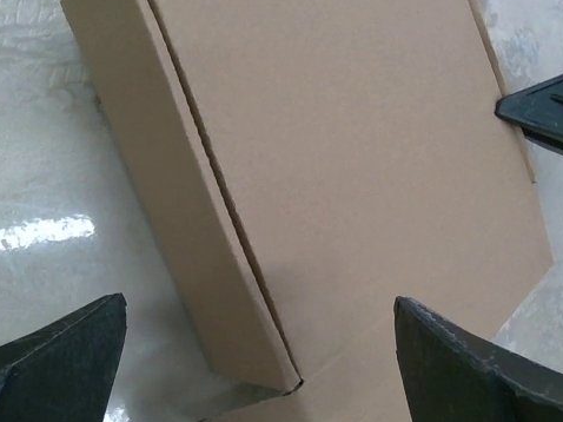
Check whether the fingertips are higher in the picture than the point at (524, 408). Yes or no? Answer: Yes.
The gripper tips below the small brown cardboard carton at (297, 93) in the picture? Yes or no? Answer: Yes.
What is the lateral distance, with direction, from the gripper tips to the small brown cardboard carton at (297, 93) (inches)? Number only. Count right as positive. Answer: 0.6
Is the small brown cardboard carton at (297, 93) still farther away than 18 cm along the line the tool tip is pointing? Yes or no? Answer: No.
